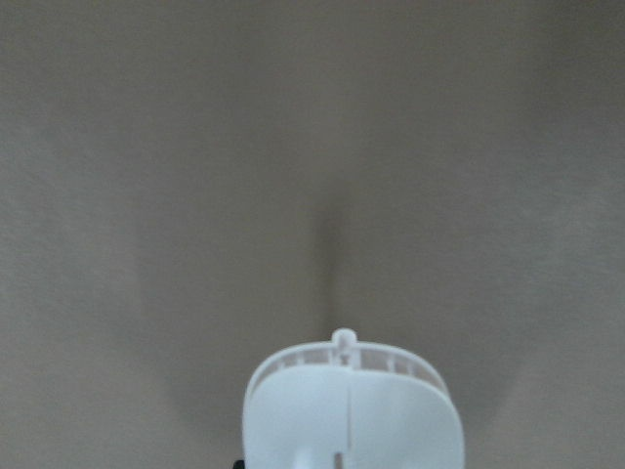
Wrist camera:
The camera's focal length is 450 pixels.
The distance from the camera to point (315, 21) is 12.9 cm.
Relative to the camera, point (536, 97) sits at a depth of 14.0 cm.
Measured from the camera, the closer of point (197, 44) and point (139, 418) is point (197, 44).
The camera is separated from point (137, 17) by 12.6 cm.
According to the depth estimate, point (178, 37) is 13.0 cm from the camera.
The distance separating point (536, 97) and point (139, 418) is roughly 19.7 cm.
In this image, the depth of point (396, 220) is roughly 15.6 cm.
